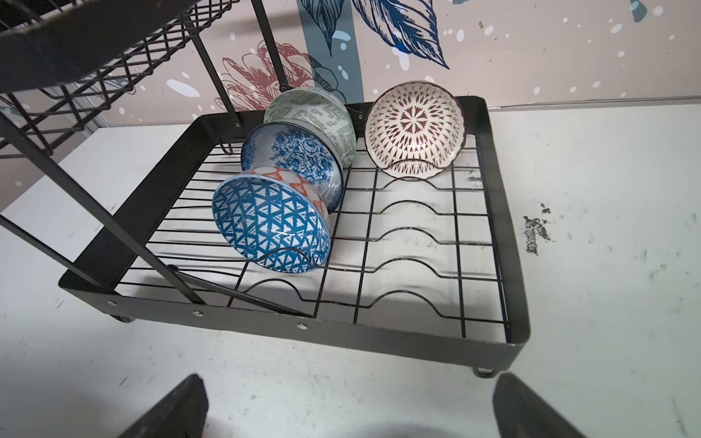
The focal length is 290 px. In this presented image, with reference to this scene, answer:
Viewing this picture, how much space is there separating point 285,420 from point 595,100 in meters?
0.578

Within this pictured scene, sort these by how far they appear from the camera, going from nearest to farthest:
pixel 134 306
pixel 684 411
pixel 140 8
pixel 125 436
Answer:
pixel 125 436 < pixel 140 8 < pixel 684 411 < pixel 134 306

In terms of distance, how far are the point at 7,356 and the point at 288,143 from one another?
379 mm

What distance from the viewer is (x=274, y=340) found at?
28.1 centimetres

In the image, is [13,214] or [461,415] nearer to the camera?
[461,415]

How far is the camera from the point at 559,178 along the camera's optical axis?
344 millimetres

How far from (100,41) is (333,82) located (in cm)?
43.8

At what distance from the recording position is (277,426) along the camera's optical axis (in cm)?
23.5

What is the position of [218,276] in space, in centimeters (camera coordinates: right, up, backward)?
(-15.2, -6.2, -33.5)

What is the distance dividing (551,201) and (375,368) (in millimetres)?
257

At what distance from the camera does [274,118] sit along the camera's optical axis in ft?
1.125

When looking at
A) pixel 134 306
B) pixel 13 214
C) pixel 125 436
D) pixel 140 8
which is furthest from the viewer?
pixel 13 214

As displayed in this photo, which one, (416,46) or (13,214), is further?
(13,214)

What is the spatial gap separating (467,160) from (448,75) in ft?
0.561

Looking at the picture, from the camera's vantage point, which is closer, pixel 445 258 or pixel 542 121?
pixel 445 258

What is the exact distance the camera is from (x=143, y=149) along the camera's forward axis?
0.557m

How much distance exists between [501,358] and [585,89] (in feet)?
1.469

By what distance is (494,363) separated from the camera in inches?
8.06

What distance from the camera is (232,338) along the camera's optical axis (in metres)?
0.289

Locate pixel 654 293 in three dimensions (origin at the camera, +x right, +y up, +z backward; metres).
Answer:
(0.263, -0.060, -0.249)

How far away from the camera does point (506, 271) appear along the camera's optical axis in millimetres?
236

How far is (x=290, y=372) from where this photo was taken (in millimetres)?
259

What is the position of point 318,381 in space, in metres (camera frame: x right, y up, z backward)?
(-0.028, -0.132, -0.251)
